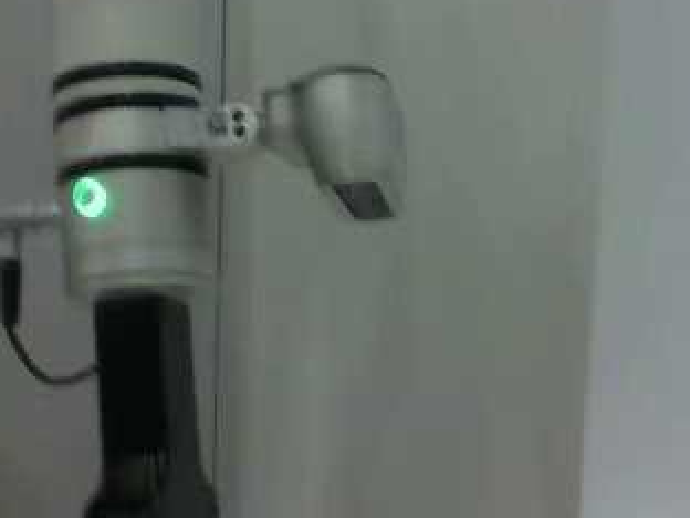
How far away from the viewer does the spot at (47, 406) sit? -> I'd say 186.9 cm.
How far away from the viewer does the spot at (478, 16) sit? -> I'd say 115.8 cm.
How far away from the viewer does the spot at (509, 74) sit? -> I'd say 111.2 cm.
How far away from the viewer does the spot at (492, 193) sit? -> I'd say 115.0 cm.
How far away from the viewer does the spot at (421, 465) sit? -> I'd say 130.0 cm.
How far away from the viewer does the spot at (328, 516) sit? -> I'd say 153.3 cm.
